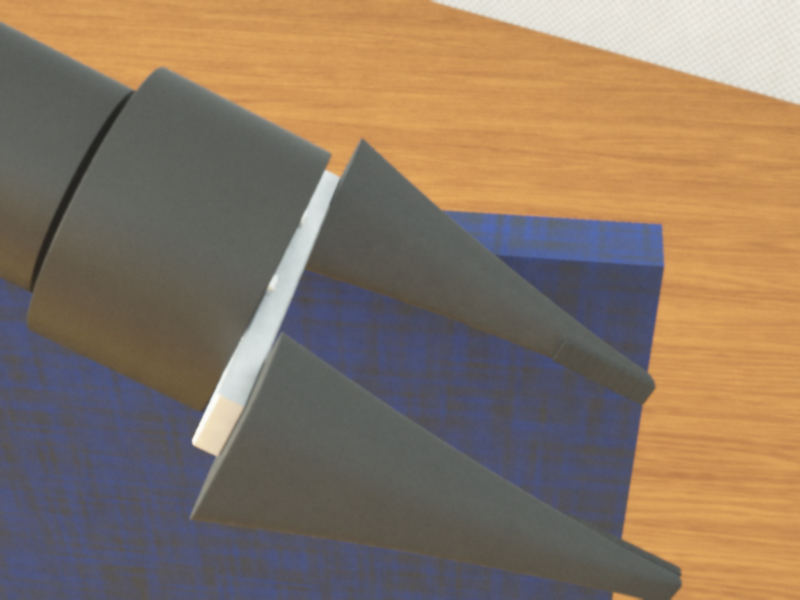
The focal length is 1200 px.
Input: Depth of the point at <350, 183> from the viewer? (in millimeters) Just the number.
Output: 303
Input: What's the camera's distance to the point at <342, 401>? (in millimeters) Just the number.
Output: 223
Input: please estimate depth for the point at <305, 504>
(in millimeters) Just the number.
Output: 220
